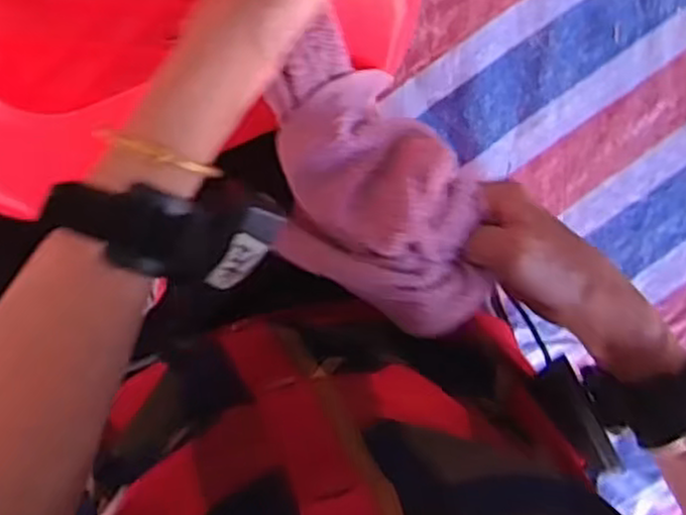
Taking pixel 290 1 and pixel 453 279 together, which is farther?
pixel 453 279

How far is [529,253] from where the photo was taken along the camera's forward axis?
411mm

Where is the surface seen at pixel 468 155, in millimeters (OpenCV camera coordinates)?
(172, -140, 1051)

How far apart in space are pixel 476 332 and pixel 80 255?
259mm

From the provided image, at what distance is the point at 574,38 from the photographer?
3.412ft

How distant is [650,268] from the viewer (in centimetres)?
111.4

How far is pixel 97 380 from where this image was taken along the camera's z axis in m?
0.327

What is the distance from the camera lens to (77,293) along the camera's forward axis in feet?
1.038

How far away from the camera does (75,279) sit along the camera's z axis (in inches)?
12.47

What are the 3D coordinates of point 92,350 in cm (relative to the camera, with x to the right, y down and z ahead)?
(-10.0, 3.6, 32.1)

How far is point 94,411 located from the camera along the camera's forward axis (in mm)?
329

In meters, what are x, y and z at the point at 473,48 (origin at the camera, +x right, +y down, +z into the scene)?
(0.177, -0.281, 1.026)

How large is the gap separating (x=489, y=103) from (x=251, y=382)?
705mm

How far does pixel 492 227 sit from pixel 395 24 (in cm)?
13.6

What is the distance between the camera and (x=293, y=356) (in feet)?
1.471

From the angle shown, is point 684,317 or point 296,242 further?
point 684,317

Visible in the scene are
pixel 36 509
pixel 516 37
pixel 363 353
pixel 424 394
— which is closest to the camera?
pixel 36 509

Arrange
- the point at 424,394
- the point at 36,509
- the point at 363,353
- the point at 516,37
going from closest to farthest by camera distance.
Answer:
the point at 36,509
the point at 424,394
the point at 363,353
the point at 516,37

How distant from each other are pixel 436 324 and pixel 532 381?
0.257 feet

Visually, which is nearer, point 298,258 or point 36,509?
point 36,509

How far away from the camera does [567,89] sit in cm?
105.3

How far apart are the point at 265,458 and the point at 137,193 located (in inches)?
5.15

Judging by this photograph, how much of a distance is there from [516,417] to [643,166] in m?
0.770
